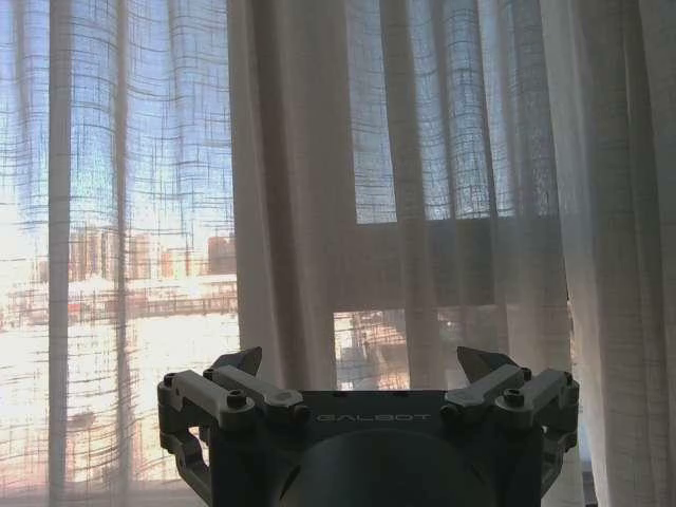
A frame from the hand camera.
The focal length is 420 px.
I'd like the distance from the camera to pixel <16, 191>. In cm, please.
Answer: 74.2
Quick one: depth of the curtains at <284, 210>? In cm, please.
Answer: 69.4
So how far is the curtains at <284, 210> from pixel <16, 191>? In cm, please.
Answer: 49.2
